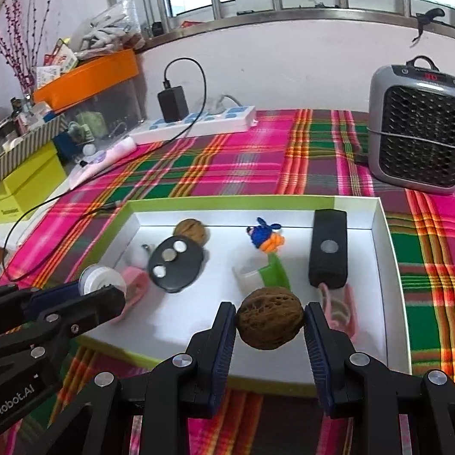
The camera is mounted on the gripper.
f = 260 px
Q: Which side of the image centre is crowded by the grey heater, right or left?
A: Right
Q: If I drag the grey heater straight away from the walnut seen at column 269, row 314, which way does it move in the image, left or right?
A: Right
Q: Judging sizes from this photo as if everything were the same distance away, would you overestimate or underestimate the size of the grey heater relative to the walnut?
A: Underestimate
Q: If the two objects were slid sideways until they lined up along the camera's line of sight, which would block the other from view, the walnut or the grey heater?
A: The walnut
